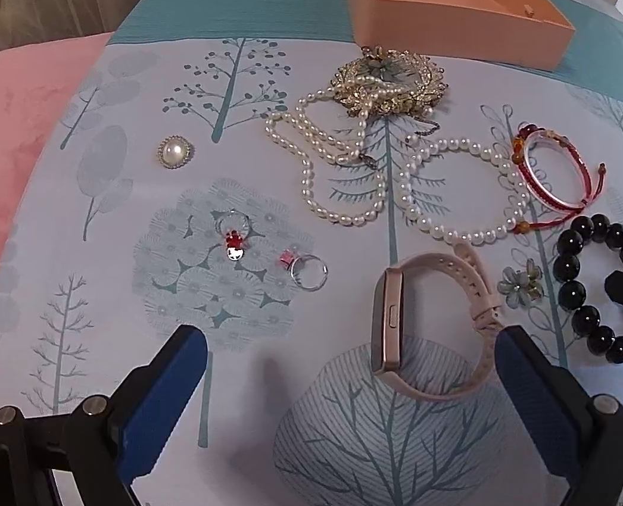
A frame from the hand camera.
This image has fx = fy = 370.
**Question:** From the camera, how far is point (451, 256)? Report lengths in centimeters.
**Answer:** 16.2 cm

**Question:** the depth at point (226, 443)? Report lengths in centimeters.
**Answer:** 13.7 cm

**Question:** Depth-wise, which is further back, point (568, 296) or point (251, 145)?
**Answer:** point (251, 145)

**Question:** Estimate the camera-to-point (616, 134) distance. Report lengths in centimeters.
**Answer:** 20.9 cm

